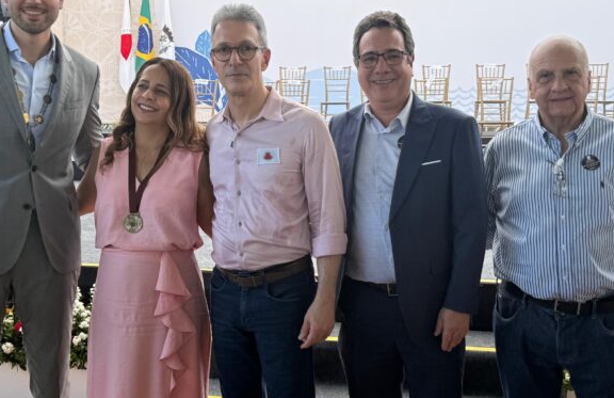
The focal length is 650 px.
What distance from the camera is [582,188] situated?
1817 millimetres

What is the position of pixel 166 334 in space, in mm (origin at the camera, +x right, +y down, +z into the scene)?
(-416, 402, 1930)

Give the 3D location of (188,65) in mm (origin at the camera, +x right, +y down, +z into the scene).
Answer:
(-1661, -1862, 9044)

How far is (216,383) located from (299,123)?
1528 mm

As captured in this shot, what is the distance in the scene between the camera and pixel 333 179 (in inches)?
71.8

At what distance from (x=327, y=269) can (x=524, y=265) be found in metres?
0.56

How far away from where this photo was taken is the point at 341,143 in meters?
1.96

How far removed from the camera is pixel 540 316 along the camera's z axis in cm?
184

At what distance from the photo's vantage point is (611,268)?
1.82m

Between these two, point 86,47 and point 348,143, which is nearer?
point 348,143

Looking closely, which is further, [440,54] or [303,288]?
[440,54]

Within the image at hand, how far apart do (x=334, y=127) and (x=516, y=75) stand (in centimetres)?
726

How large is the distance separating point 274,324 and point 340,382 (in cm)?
123

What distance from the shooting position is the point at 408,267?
5.95ft

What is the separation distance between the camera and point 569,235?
1810 mm

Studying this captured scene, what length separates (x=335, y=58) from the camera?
8.88m

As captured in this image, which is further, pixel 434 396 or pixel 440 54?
pixel 440 54

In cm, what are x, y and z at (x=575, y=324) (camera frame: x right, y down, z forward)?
(72, 34, 180)

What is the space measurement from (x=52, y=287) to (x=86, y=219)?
3.67m

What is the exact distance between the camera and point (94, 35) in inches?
365

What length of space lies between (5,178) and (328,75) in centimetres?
726
